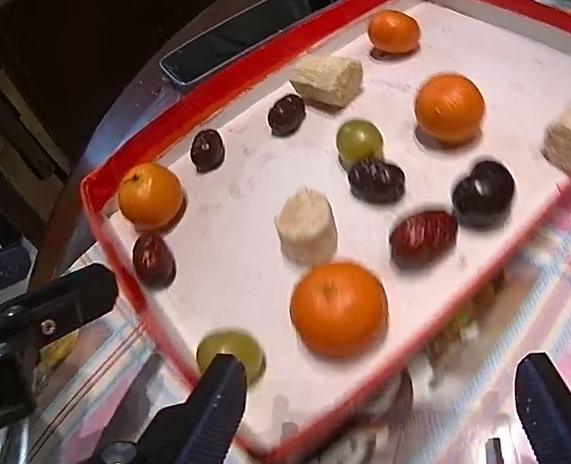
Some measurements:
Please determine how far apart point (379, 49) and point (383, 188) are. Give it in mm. 139
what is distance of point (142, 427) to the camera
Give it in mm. 187
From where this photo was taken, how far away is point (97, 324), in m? 0.231
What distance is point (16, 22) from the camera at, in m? 0.920
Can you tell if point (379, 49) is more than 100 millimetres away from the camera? Yes.
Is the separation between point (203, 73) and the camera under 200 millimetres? No.
